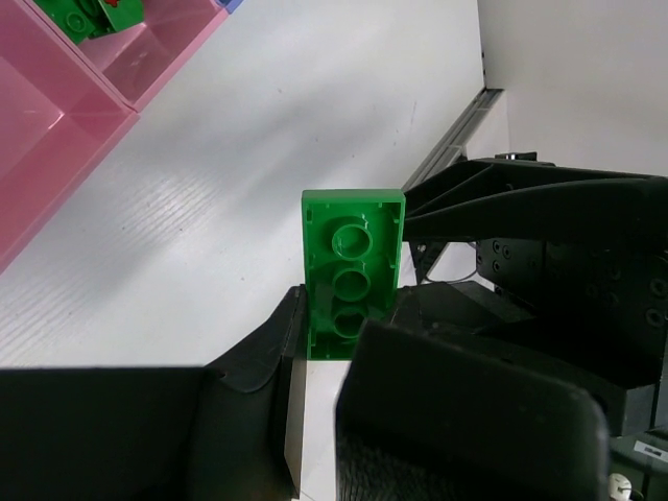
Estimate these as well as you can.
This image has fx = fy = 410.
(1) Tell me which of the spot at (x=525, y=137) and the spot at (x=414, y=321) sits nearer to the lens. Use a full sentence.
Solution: Of the spot at (x=525, y=137) and the spot at (x=414, y=321), nearest the camera position is the spot at (x=414, y=321).
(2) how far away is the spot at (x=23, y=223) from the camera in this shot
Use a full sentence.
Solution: The depth of the spot at (x=23, y=223) is 165mm.
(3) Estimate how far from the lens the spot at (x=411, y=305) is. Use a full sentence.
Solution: Looking through the camera, the spot at (x=411, y=305) is about 126mm away.
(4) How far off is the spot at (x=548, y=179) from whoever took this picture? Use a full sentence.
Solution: Along the camera's viewing axis, the spot at (x=548, y=179) is 148mm out.
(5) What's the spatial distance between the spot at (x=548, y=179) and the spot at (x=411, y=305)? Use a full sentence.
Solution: The distance of the spot at (x=548, y=179) from the spot at (x=411, y=305) is about 72mm.
